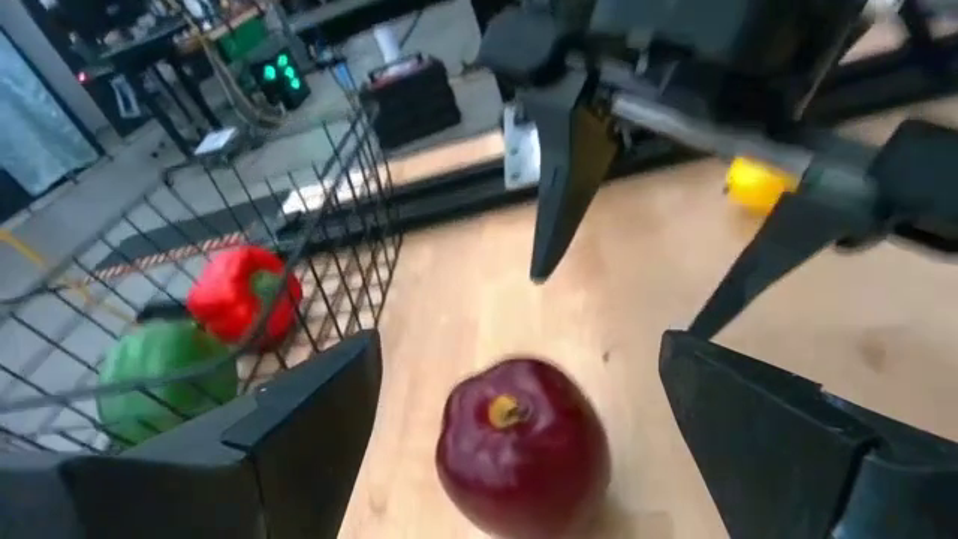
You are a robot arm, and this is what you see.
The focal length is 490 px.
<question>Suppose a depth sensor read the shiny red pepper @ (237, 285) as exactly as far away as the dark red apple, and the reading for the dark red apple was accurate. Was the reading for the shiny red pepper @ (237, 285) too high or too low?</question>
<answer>Too low</answer>
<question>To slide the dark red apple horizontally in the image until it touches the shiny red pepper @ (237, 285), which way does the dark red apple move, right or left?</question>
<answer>Left</answer>
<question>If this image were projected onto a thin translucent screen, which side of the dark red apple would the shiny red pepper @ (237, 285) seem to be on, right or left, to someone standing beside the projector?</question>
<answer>Left</answer>
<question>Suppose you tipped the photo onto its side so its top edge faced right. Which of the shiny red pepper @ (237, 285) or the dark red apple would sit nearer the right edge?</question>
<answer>The shiny red pepper</answer>
